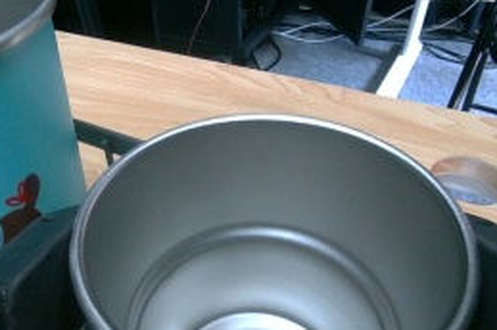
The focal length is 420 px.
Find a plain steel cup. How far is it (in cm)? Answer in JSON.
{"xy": [275, 256], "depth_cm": 12.8}
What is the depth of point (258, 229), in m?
0.12
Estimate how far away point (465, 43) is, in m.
1.72
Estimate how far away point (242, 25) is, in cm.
164.6
